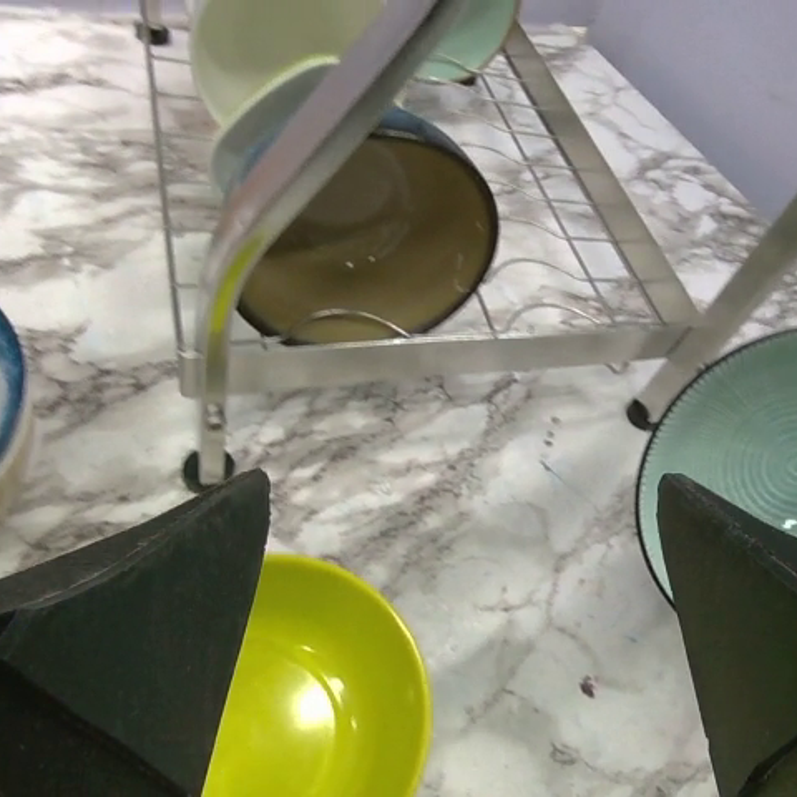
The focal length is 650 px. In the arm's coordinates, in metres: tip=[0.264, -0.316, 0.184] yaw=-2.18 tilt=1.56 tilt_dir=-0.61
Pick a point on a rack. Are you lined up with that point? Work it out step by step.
Rack: pixel (580, 289)
Going straight down, the gripper lands at: (351, 679)
Offset right in the picture ≈ 0.132 m
Offset up in the picture ≈ 0.293 m
Picture right, in the arm's axes = (cos(yaw), sin(yaw)) = (cos(-2.18), sin(-2.18)) = (-0.572, -0.820)
Picture up, in the arm's axes = (-sin(yaw), cos(yaw)) = (0.820, -0.572)
Move = offset right × picture right + offset up × picture up = 0.132 × (-0.572, -0.820) + 0.293 × (0.820, -0.572) = (0.165, -0.276) m
Goal = tip + move = (0.264, -0.316) + (0.165, -0.276) = (0.429, -0.592) m
Length of the move = √(0.165² + (-0.276)²) = 0.322 m
Lined up (within 0.02 m)? 0.322 ≥ 0.02, so no
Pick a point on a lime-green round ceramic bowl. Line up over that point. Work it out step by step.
Lime-green round ceramic bowl: pixel (326, 718)
Going straight down, the gripper lands at: (351, 679)
Offset right in the picture ≈ -0.006 m
Offset up in the picture ≈ -0.013 m
Picture right, in the arm's axes = (cos(yaw), sin(yaw)) = (cos(-2.18), sin(-2.18)) = (-0.572, -0.820)
Picture up, in the arm's axes = (-sin(yaw), cos(yaw)) = (0.820, -0.572)
Move = offset right × picture right + offset up × picture up = -0.006 × (-0.572, -0.820) + (-0.013) × (0.820, -0.572) = (-0.007, 0.012) m
Goal = tip + move = (0.264, -0.316) + (-0.007, 0.012) = (0.257, -0.304) m
Length of the move = √((-0.007)² + 0.012²) = 0.014 m
Already lined up (within 0.02 m)? 0.014 < 0.02, so yes
